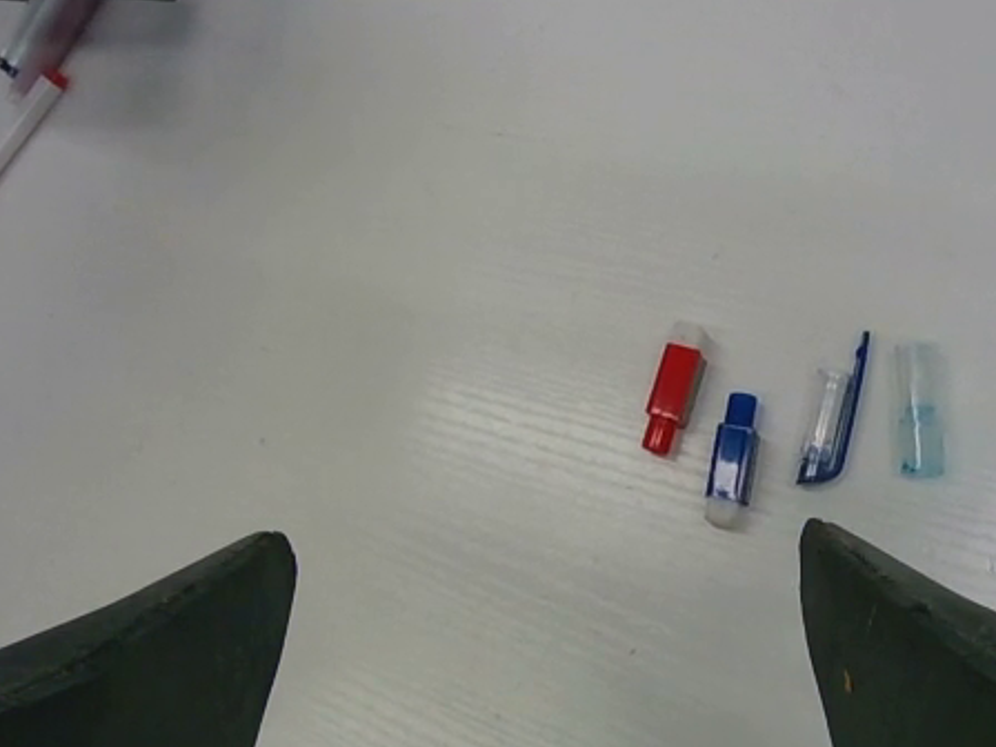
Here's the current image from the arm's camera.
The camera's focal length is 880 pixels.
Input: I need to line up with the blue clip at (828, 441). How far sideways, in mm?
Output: 81 to the right
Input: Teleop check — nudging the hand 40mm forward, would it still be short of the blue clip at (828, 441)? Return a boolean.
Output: true
